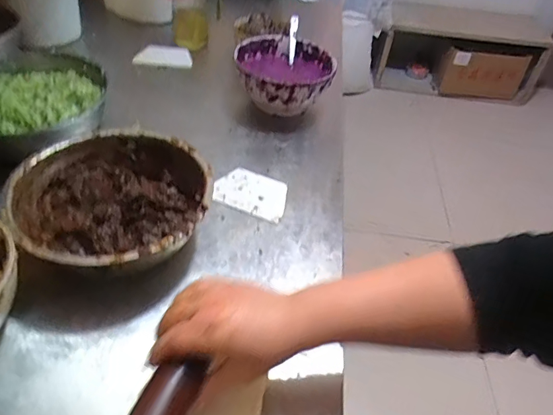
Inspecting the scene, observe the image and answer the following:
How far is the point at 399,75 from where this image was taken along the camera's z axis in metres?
2.671

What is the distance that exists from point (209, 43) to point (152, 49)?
0.402 ft

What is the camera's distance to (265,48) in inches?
32.25

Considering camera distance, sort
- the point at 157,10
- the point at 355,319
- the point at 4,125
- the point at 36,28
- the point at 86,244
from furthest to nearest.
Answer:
1. the point at 157,10
2. the point at 36,28
3. the point at 4,125
4. the point at 86,244
5. the point at 355,319

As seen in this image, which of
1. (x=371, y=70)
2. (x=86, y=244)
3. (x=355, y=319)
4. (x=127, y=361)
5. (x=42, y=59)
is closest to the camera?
(x=355, y=319)

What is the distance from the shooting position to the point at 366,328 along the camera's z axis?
1.180 ft

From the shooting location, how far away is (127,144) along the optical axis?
0.586 m

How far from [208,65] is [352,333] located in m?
0.770

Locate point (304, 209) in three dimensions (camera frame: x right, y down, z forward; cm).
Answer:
(3.9, 0.2, 60.9)

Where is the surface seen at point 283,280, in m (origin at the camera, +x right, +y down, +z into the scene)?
(0.009, 0.089, 0.529)

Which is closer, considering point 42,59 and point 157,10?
point 42,59

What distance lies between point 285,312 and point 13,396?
26.6 centimetres

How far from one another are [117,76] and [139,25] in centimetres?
16.0

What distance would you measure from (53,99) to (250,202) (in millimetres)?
353

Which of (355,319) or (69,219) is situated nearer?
(355,319)

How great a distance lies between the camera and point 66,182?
0.556m

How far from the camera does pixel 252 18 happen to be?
38.16 inches

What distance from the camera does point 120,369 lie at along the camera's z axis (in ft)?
1.387

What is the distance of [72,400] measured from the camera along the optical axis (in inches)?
15.89

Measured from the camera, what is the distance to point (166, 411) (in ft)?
1.227

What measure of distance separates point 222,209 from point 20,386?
29.9cm

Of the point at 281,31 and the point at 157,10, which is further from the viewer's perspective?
the point at 157,10

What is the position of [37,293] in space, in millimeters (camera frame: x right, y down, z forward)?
(-275, 98, 497)
